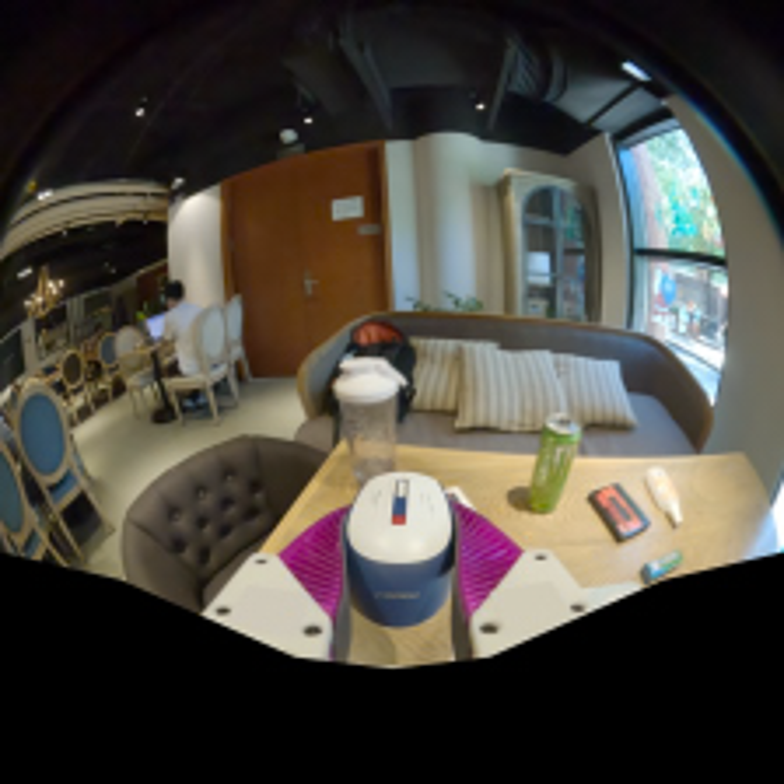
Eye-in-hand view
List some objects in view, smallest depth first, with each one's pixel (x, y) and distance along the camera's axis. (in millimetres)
- green beverage can: [561, 435], 364 mm
- black and red box: [614, 505], 378 mm
- clear plastic bottle: [369, 386], 433 mm
- dark tufted armchair: [215, 509], 642 mm
- striped pillow: [593, 386], 1088 mm
- striped pillow: [498, 390], 1153 mm
- striped pillow: [435, 386], 1299 mm
- black backpack: [372, 337], 1543 mm
- glass display cabinet: [551, 239], 2046 mm

